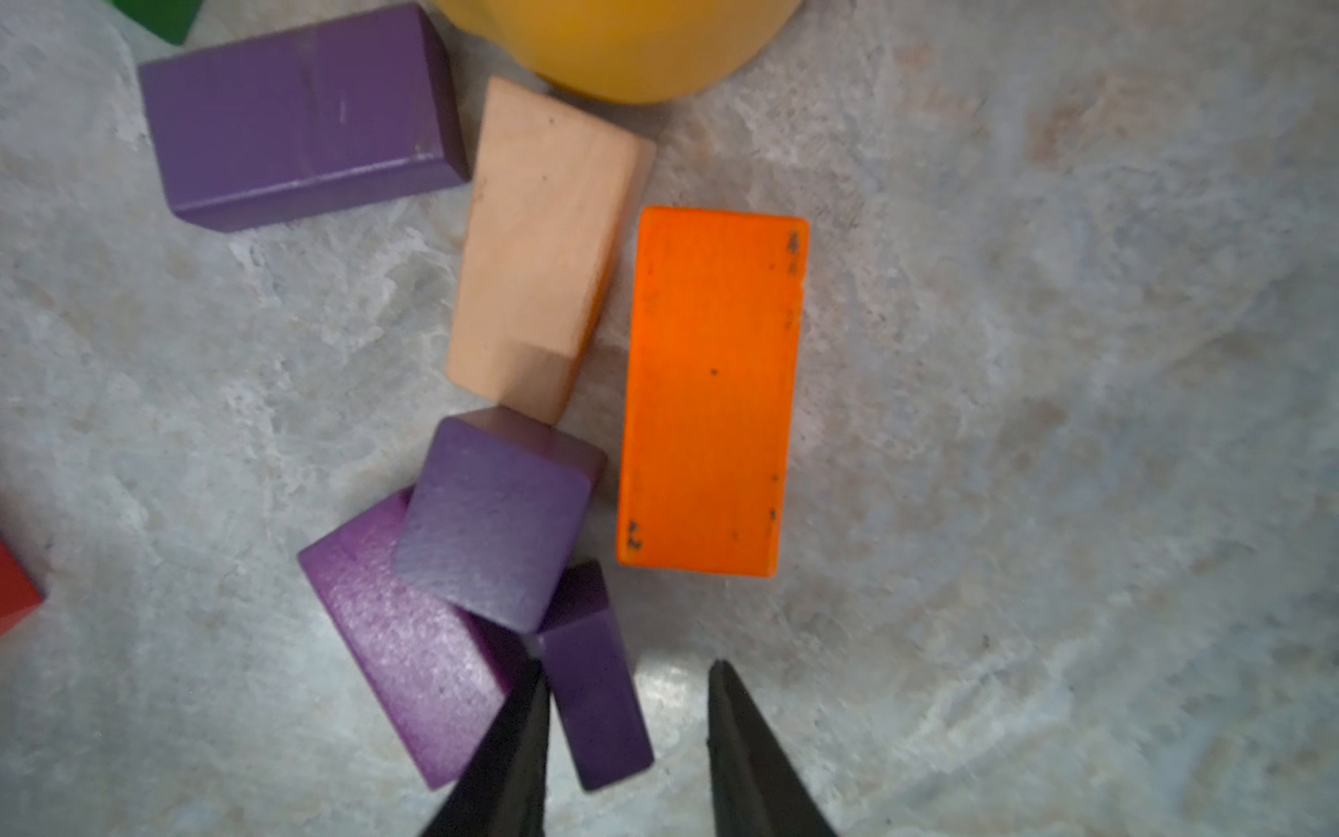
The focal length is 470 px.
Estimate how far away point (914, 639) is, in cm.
12.3
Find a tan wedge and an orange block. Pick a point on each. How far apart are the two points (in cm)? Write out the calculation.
Tan wedge: at (540, 245), depth ~ 9.9 cm
Orange block: at (715, 392), depth ~ 9.0 cm
Offset across the image ~ 4.6 cm
Depth offset = 9.9 - 9.0 = 0.9 cm
Distance = sqrt(offset across the image**2 + depth offset**2) = sqrt(4.6**2 + 0.9**2) = 4.7 cm
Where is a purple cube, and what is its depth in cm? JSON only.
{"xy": [496, 518], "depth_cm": 9.1}
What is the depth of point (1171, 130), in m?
0.113
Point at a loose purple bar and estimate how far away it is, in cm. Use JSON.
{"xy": [301, 116], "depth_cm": 9.6}
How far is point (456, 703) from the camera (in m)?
0.106
